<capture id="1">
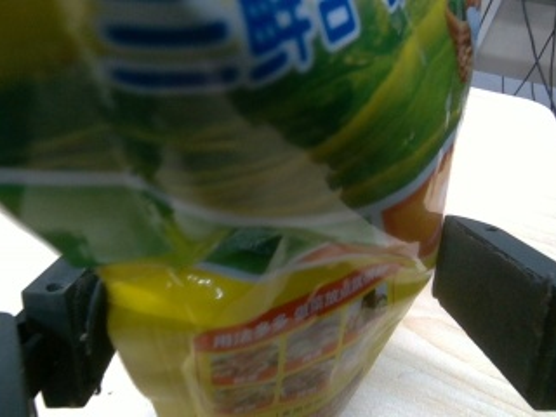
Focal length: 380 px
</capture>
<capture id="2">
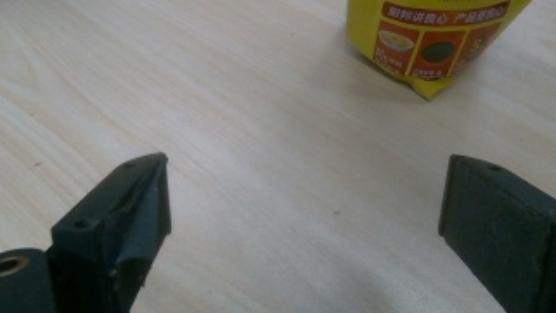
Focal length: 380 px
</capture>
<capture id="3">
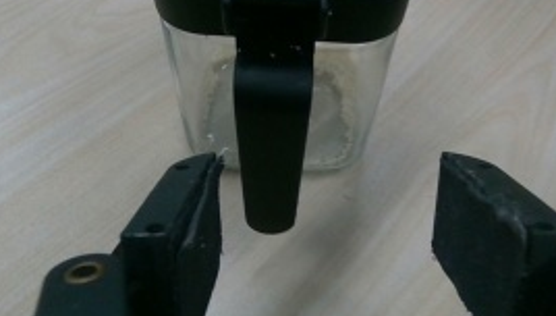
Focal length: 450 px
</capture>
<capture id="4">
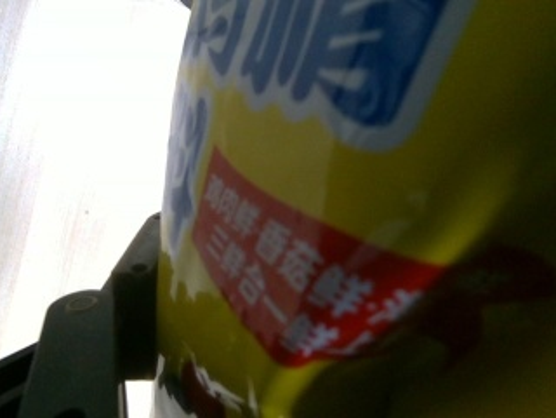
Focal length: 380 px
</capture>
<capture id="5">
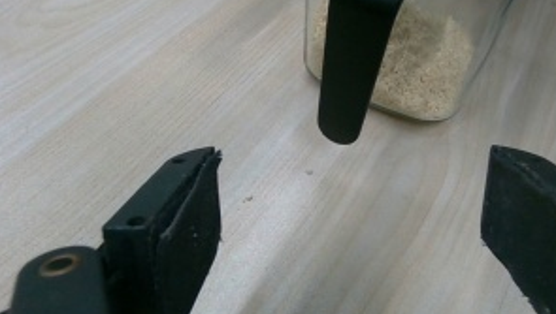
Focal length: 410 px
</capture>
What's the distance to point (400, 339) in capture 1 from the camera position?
181 mm

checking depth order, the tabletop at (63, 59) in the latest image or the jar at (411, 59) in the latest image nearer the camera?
the jar

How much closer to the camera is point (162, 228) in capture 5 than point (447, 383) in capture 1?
98 mm

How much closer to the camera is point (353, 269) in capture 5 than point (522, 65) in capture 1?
1568 mm

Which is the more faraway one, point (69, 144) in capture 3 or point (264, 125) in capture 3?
point (69, 144) in capture 3

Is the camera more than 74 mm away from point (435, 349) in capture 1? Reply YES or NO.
YES

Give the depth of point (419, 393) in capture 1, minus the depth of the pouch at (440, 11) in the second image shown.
23 mm

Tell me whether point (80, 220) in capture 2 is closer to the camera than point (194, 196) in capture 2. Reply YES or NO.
YES

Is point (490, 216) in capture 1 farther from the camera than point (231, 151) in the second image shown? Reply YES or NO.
YES

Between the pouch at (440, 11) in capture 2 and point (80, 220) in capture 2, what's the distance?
138 mm

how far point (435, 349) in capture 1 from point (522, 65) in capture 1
1943 mm

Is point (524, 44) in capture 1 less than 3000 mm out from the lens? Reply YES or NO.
YES

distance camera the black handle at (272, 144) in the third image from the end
96 mm

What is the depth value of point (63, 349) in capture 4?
63 mm

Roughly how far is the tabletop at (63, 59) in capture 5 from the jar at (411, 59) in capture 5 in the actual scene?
156 mm

